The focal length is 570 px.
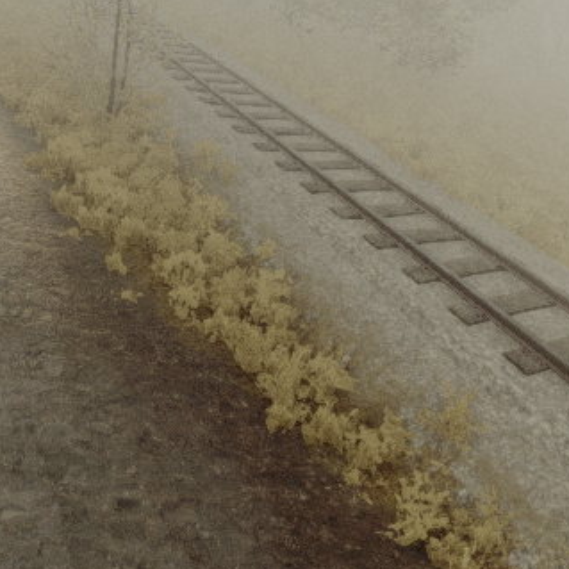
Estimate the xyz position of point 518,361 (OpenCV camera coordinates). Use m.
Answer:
(2.91, 0.92, 7.48)

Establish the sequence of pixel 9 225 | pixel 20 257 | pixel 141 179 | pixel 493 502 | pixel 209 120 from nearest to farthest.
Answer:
pixel 493 502
pixel 20 257
pixel 9 225
pixel 141 179
pixel 209 120

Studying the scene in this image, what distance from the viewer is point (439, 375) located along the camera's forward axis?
7194 mm

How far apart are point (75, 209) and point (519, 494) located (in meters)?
7.63

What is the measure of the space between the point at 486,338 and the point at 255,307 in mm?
3153

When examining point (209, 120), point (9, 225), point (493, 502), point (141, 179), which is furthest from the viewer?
point (209, 120)

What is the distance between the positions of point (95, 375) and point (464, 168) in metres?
11.2

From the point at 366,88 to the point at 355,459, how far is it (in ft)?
57.5

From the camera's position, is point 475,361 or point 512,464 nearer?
point 512,464

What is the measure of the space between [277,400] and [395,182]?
250 inches

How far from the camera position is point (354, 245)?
9.30 meters

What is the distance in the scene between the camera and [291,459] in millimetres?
6319

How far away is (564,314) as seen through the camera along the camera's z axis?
8.90m

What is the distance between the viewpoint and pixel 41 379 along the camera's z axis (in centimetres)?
640

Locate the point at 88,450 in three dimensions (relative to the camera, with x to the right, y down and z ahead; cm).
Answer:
(-199, 165, 581)

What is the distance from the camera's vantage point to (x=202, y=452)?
612 cm

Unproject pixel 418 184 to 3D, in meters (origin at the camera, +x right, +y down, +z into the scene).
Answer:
(2.95, -2.28, 12.76)

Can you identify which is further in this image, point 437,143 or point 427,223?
point 437,143

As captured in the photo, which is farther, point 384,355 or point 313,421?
point 384,355

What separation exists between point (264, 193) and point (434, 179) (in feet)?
15.6

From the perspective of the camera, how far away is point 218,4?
31.3 metres

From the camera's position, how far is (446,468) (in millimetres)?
6255

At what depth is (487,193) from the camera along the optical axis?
45.1 ft
